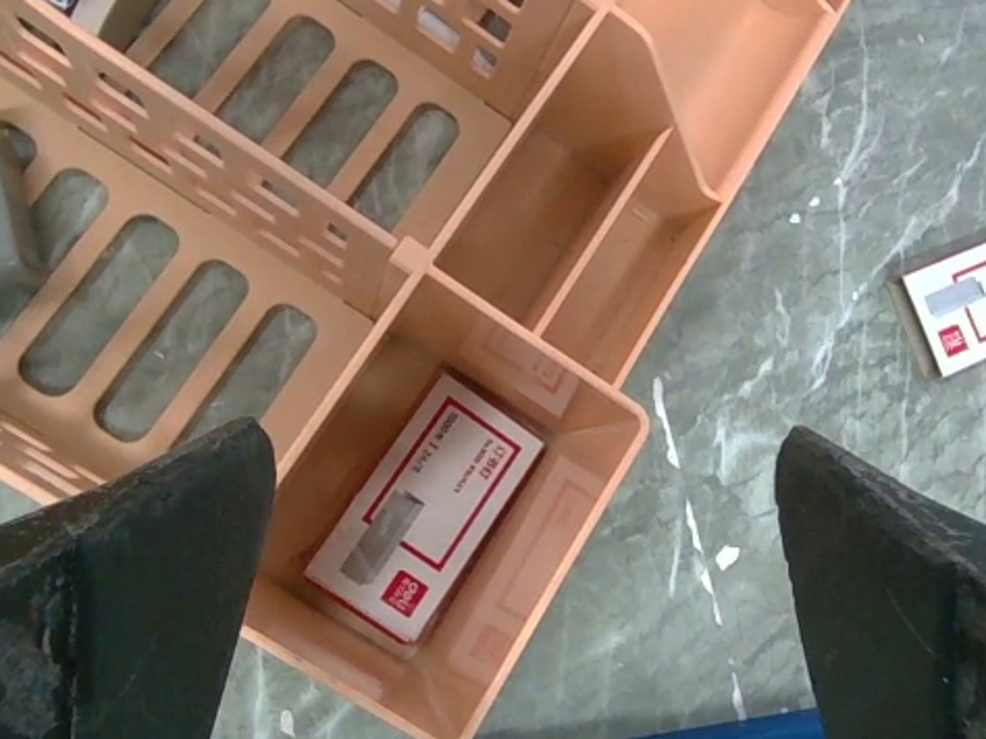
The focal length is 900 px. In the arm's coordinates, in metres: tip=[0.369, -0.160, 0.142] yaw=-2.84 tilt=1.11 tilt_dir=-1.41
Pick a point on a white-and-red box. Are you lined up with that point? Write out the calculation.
White-and-red box: at (396, 550)
Where the gripper would land, going straight down: (432, 476)
Error right in the image ≈ -0.008 m
Error up in the image ≈ -0.020 m
Image right, in the arm's axes = (cos(yaw), sin(yaw)) = (cos(-2.84), sin(-2.84)) = (-0.955, -0.297)
Image up, in the arm's axes = (-sin(yaw), cos(yaw)) = (0.297, -0.955)
Move = error right × image right + error up × image up = -0.008 × (-0.955, -0.297) + (-0.020) × (0.297, -0.955) = (0.002, 0.021) m
Target = tip + move = (0.369, -0.160) + (0.002, 0.021) = (0.371, -0.139) m
Distance to move = √(0.002² + 0.021²) = 0.021 m
Lined up (within 0.02 m)? 0.021 ≥ 0.02, so no
